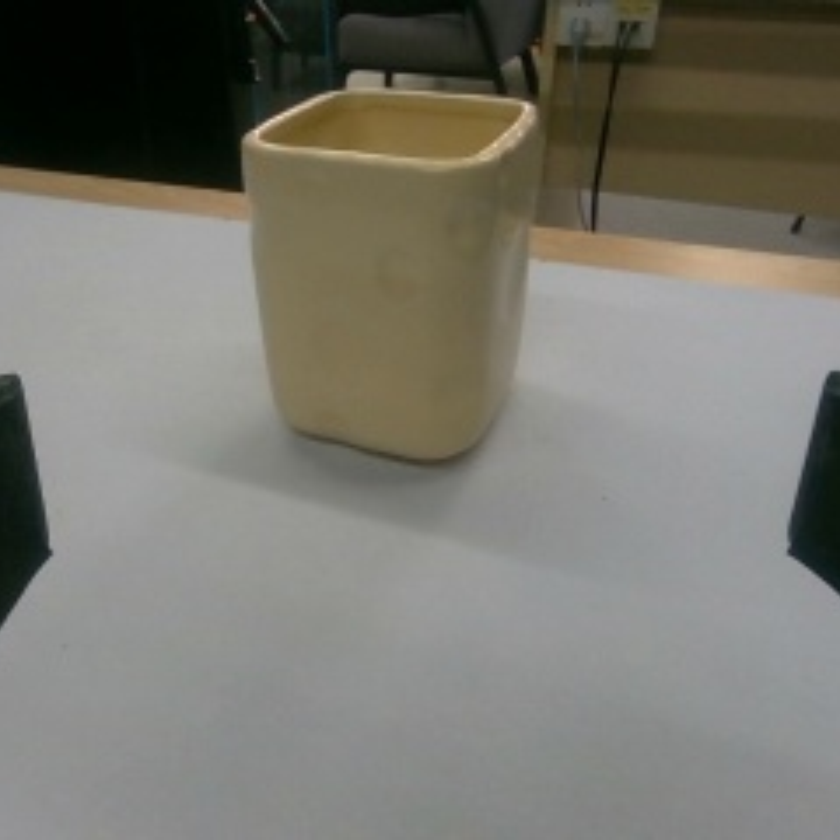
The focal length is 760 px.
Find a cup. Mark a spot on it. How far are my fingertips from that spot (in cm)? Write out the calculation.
Where the fingertips would meet: pixel (423, 463), depth: about 11.2 cm
Cup: pixel (393, 264), depth: about 22.9 cm
Ahead = object depth - fingertip depth = 22.9 - 11.2 = 11.7 cm
Right of the fingertips: about 0.0 cm
Down from the fingertips: about -5.3 cm
Total distance = sqrt(ahead^2 + right^2 + down^2) = sqrt(11.7^2 + 0.0^2 + (-5.3)^2) = 12.8 cm
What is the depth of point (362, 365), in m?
0.255
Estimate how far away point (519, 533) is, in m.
0.245
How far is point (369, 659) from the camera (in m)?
0.209
